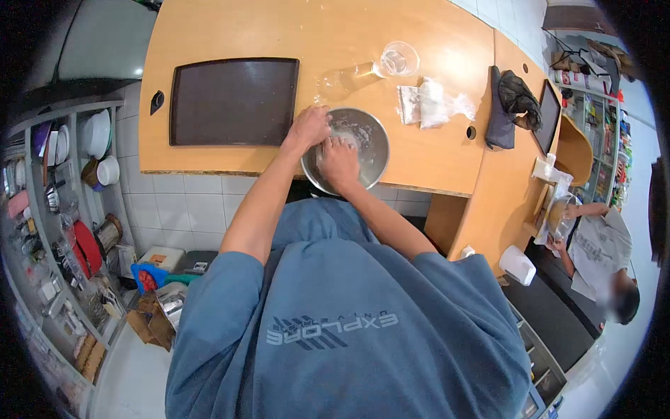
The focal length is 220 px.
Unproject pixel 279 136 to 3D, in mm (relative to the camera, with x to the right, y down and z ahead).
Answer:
(-140, -184, 513)

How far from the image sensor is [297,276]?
297 mm

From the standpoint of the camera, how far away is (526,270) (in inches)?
29.06

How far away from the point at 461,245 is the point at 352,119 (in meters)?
0.67

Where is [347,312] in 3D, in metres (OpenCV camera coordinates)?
(0.014, 0.119, 0.234)

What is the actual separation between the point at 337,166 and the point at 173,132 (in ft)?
1.58

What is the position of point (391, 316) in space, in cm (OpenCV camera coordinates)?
(6.6, 12.4, 22.4)

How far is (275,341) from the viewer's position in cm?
19.5

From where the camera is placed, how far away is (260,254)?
0.30 m

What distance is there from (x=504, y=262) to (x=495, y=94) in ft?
2.69

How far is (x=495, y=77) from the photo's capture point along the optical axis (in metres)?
0.51

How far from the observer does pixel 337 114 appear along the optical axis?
1.752 ft

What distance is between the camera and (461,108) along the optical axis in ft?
1.61

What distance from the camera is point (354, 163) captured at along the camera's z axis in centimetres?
51.9

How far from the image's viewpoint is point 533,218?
844 millimetres
